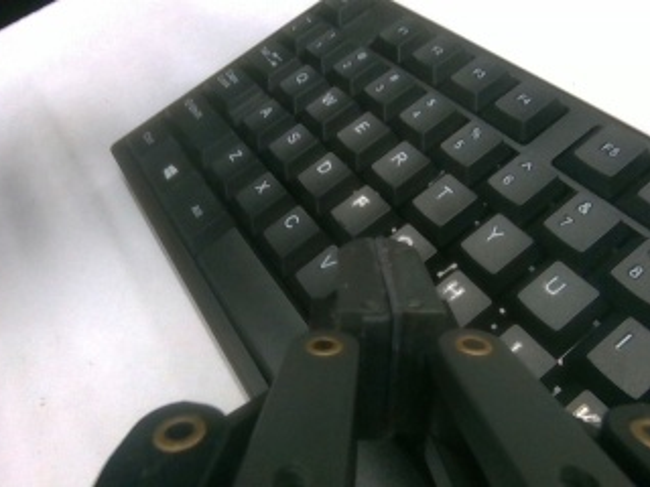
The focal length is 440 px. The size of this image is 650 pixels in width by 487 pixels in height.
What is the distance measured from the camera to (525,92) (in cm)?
13.5

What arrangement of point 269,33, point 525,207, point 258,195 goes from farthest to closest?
point 269,33
point 258,195
point 525,207

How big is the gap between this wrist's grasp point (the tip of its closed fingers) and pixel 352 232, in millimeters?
18

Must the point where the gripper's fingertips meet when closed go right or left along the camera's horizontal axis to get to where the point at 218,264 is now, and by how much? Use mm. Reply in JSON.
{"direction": "left", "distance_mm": 44}

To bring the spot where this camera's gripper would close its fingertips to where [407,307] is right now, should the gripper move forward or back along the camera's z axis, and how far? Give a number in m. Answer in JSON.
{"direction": "back", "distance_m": 0.038}

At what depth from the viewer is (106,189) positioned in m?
0.186

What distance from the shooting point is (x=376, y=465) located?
84mm

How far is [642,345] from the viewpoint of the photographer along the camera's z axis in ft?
0.301

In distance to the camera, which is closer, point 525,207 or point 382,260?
point 382,260

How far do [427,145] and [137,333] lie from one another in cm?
11.3

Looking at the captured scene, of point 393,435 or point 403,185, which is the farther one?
point 403,185

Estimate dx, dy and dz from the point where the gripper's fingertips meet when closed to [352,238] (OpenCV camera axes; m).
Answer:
(-0.003, -0.010, 0.013)

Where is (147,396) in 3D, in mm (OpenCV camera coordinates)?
(-54, 47, 135)

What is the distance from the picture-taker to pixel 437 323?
0.240 ft

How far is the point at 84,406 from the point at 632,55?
0.720 ft

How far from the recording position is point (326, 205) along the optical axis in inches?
5.35

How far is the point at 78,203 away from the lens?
186 millimetres

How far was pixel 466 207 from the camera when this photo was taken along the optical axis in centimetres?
12.0

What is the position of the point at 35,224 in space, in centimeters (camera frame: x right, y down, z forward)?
(-12.1, -0.8, 18.6)

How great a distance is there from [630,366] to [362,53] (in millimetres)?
130

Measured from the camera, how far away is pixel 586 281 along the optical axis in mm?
105

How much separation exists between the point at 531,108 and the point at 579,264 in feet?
0.172

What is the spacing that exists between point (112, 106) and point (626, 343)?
0.737 feet

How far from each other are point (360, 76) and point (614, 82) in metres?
0.087

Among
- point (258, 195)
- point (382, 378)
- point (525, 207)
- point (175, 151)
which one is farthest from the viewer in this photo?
point (175, 151)

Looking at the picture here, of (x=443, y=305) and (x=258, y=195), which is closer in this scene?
(x=443, y=305)

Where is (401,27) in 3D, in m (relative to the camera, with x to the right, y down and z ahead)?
(0.029, -0.081, 0.164)
